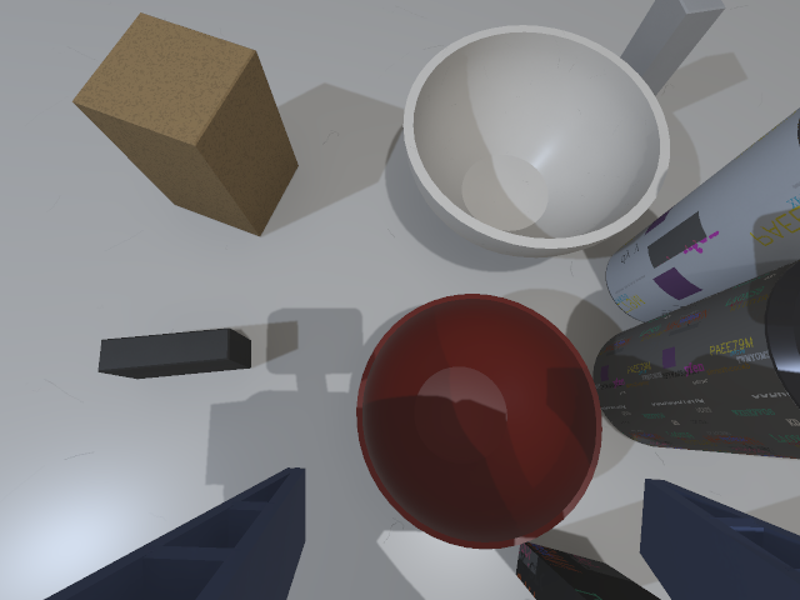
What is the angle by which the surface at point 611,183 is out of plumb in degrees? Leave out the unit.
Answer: 29
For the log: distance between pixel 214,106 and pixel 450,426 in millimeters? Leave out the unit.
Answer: 193
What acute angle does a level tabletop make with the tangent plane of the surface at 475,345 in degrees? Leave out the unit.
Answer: 51
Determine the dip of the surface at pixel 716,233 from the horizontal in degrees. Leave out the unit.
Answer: 90
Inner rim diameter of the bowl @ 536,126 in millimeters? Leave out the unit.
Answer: 123
